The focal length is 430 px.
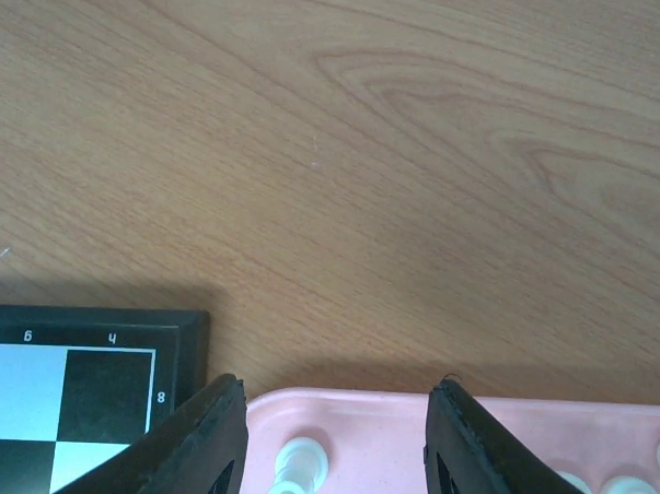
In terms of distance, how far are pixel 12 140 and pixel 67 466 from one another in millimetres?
139

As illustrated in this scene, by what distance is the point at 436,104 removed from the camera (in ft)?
0.592

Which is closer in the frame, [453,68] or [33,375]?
[33,375]

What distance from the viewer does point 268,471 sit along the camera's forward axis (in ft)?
0.513

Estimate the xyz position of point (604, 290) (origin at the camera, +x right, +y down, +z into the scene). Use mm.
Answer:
(107, 17, 163)

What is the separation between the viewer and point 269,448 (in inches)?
6.20

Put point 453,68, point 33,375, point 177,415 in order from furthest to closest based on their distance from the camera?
point 453,68, point 33,375, point 177,415

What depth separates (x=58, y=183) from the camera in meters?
0.184

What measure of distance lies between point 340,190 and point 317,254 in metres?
0.028

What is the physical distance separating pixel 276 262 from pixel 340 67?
8.9 cm

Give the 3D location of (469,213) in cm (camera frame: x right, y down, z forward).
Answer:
(5.6, -1.3, 17.2)

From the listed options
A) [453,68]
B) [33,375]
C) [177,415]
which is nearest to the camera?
[177,415]

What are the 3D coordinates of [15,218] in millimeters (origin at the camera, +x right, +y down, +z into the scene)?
(-134, -12, 183)

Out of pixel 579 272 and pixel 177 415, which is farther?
pixel 579 272

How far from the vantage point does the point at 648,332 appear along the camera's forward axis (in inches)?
6.28

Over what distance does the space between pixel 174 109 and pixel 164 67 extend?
0.071 feet

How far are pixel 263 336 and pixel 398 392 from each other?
0.056 metres

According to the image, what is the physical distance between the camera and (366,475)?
154mm

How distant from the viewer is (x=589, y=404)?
0.475 ft

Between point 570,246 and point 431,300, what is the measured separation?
5.9 cm

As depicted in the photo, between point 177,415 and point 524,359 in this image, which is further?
point 524,359

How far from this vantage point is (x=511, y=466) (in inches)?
2.22

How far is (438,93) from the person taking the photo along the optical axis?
18.1cm
